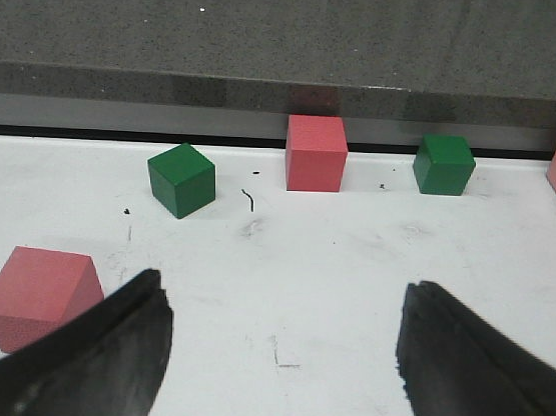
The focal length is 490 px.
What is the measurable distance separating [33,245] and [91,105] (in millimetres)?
172

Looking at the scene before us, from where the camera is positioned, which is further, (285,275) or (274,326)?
(285,275)

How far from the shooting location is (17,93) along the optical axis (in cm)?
53.8

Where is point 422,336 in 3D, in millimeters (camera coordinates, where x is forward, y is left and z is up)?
(103, -30, -27)

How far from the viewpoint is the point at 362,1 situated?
2.220 ft

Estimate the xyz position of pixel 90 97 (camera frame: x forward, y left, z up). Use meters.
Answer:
(0.542, 0.203, 0.120)

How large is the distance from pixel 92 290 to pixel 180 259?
88 mm

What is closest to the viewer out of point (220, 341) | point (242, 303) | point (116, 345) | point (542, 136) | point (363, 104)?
point (116, 345)

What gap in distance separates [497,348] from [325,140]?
17.44 inches

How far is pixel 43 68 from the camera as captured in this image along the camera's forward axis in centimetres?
51.3

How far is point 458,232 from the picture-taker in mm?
520

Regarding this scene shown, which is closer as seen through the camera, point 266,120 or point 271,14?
point 266,120

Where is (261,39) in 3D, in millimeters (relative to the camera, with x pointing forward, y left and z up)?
(582, 19, 201)

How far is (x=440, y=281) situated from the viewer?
1.553 ft

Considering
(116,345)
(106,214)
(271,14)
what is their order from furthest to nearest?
(271,14) → (106,214) → (116,345)

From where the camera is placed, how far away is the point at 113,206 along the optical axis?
50.9cm

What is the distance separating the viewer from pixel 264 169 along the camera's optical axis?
56.5 cm

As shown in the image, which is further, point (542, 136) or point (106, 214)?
point (542, 136)

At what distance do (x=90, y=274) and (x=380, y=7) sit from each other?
51.4 centimetres

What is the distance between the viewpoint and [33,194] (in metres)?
0.512

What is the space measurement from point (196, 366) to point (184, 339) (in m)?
0.026

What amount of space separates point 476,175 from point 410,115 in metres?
0.114

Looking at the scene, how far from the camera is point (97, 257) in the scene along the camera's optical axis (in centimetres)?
46.4
